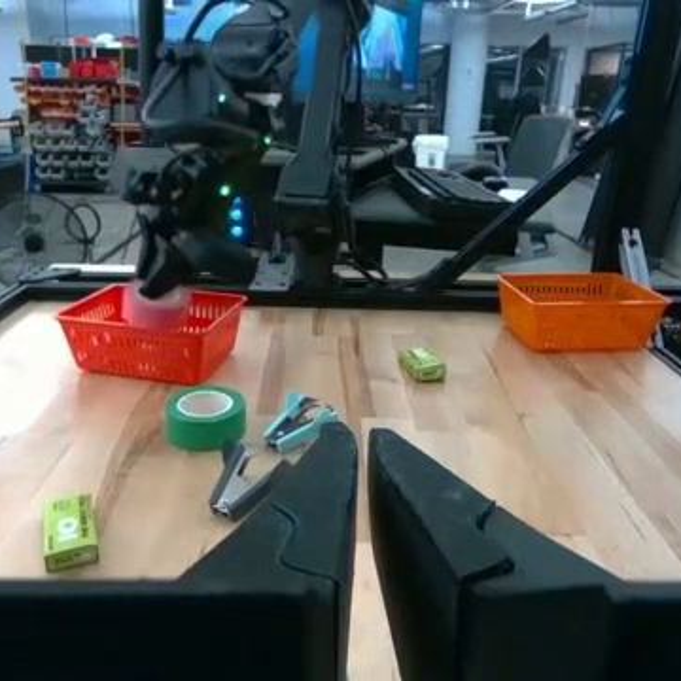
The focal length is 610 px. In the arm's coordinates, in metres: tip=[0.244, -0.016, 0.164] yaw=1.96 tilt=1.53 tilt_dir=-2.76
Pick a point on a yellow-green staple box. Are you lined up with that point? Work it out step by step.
Yellow-green staple box: pixel (70, 532)
Going straight down, the gripper lands: below the image
Gap right in the image ≈ -0.139 m
Gap up in the image ≈ 0.180 m
Image right, in the arm's axes = (cos(yaw), sin(yaw)) = (cos(1.96), sin(1.96)) = (-0.379, 0.925)
Image up, in the arm's axes = (-sin(yaw), cos(yaw)) = (-0.925, -0.379)
Move = gap right * image right + gap up * image up = -0.139 * (-0.379, 0.925) + 0.180 * (-0.925, -0.379) = (-0.114, -0.197) m
New position = tip + move = (0.244, -0.016) + (-0.114, -0.197) = (0.130, -0.213) m
Length of the move = sqrt((-0.114)^2 + (-0.197)^2) = 0.228 m
Lined up (within 0.02 m)? 0.228 >= 0.02, so no
